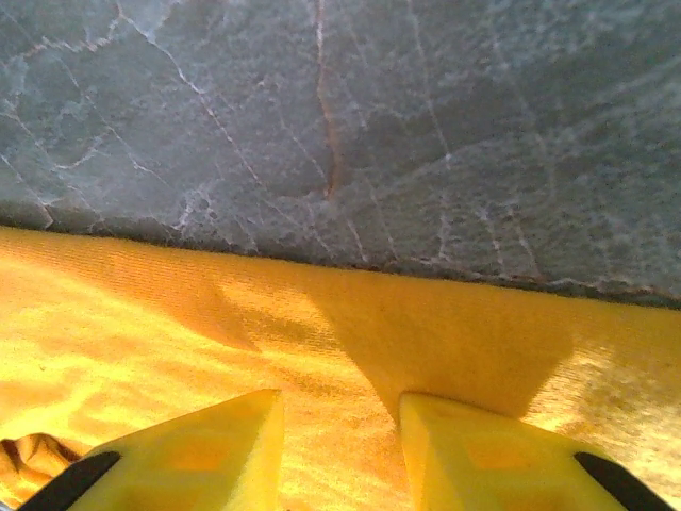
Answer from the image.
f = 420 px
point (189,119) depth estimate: 7.1cm
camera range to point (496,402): 7.7cm
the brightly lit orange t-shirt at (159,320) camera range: 9.8cm
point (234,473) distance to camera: 5.9cm
